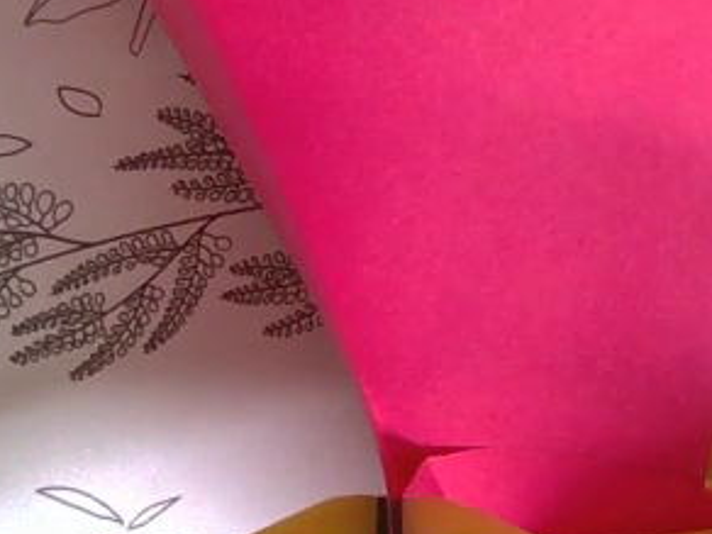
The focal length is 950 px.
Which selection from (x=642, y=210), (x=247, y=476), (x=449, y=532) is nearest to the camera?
(x=449, y=532)

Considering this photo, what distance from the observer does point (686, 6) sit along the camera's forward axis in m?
0.090

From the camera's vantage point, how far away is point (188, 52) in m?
0.109

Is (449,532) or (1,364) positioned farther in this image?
(1,364)

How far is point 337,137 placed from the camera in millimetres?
100

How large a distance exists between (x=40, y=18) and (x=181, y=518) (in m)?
0.066

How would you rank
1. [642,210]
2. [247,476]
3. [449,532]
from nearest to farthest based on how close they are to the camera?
[449,532] → [642,210] → [247,476]

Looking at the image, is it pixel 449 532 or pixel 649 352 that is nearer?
pixel 449 532

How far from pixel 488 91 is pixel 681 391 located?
0.048 m

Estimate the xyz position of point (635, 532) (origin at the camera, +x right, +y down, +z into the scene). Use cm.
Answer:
(3.7, 3.5, 12.9)

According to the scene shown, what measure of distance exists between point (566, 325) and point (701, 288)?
16 mm

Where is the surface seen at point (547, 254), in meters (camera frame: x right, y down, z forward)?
(0.022, -0.001, 0.108)

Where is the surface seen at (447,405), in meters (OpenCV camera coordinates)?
(0.011, 0.017, 0.120)

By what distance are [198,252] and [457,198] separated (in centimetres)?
3.6

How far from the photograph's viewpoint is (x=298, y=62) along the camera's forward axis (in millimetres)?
96

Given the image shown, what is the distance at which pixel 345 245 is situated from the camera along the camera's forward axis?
107mm

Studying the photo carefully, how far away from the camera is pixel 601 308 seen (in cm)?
11.2

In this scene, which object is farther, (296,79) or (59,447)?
(59,447)

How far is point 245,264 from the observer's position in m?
0.126

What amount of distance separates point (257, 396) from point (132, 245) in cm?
2.7

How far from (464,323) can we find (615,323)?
1.8 cm

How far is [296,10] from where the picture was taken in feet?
0.304

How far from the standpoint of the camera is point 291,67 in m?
0.096
